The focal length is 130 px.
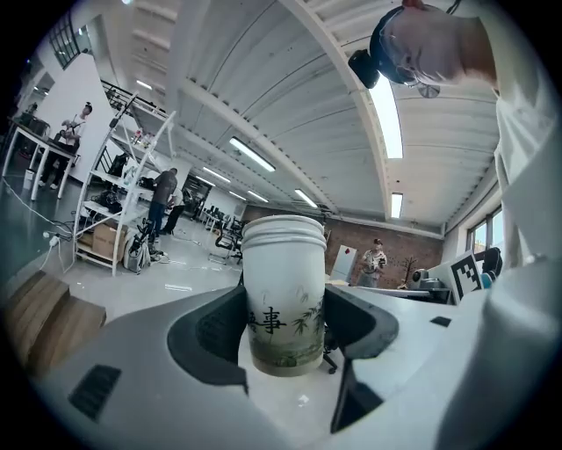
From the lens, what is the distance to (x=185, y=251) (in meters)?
2.451

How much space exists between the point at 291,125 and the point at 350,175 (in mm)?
1577

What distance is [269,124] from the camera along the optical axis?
1.978 meters

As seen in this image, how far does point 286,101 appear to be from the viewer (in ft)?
4.706

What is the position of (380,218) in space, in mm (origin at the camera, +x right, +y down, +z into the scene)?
(3173, -185, 3685)

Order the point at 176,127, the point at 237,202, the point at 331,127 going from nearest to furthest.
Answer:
the point at 331,127, the point at 176,127, the point at 237,202

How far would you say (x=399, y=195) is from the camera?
1872 mm

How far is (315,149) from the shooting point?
7.362 ft

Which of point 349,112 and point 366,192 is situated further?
point 366,192

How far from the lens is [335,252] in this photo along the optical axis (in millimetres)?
4407

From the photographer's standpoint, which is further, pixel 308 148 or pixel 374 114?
pixel 308 148

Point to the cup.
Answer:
(281,298)

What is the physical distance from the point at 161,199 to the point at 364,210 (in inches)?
208.28

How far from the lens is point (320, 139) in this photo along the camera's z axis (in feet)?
6.357

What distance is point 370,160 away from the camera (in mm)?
1889

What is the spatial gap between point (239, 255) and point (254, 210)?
2642mm

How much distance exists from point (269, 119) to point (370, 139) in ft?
5.177

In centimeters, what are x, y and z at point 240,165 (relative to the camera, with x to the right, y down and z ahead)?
(-132.1, -185.3, 388.6)
